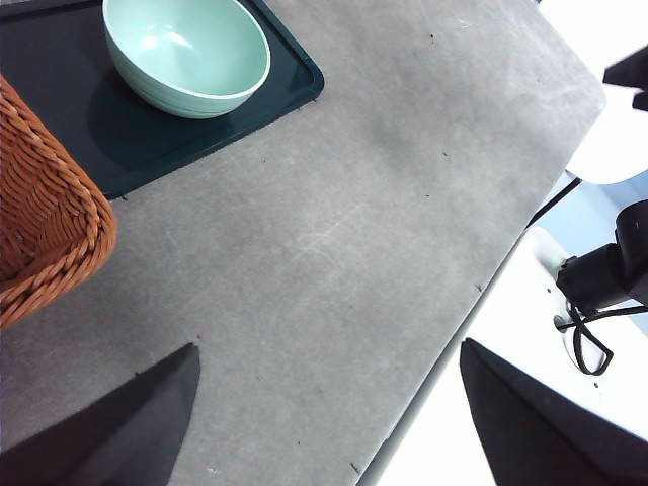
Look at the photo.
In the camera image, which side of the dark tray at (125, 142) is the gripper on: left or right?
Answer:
right
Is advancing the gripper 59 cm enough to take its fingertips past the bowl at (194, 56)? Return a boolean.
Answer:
true
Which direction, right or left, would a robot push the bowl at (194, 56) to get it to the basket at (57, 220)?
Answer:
left
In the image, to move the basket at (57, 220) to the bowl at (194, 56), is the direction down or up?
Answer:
up
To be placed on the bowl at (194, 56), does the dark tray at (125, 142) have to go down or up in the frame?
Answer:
up
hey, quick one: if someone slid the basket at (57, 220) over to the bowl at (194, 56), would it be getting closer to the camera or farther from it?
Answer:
farther
